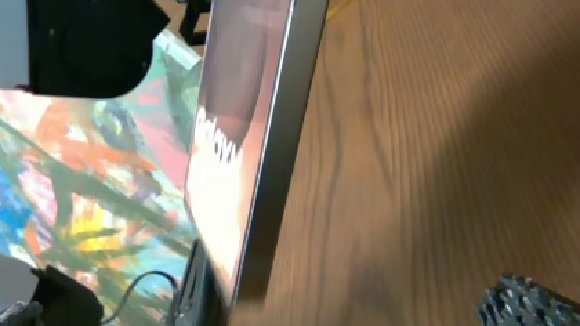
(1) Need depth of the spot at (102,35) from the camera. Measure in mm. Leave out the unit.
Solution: 227
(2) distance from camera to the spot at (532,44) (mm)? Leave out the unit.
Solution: 337
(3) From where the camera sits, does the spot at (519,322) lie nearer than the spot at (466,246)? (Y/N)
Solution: Y
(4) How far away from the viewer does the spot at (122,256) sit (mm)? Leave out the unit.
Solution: 1237
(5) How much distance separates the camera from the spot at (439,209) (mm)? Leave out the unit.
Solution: 309
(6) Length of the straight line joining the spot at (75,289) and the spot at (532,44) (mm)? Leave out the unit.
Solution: 387
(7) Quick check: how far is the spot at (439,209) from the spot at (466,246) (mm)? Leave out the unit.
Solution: 37
